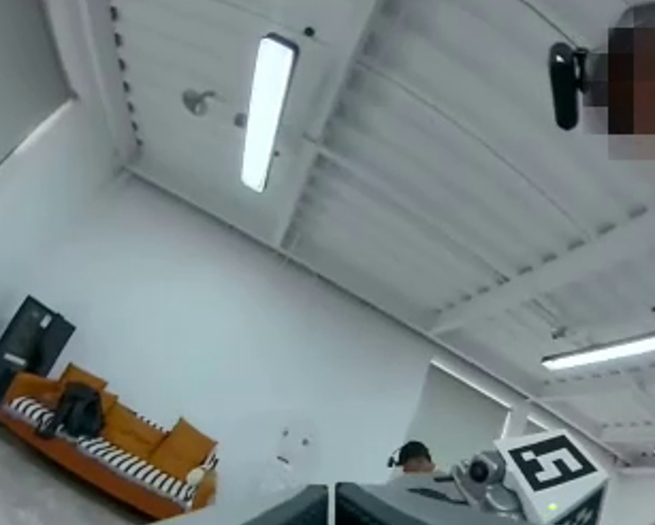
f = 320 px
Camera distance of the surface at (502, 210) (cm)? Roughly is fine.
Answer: 218
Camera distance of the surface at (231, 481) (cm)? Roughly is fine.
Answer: 245
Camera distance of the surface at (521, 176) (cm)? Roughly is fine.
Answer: 191
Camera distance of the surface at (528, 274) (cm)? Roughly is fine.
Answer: 243
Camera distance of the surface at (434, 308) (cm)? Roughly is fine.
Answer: 353
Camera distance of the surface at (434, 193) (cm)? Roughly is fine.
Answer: 235
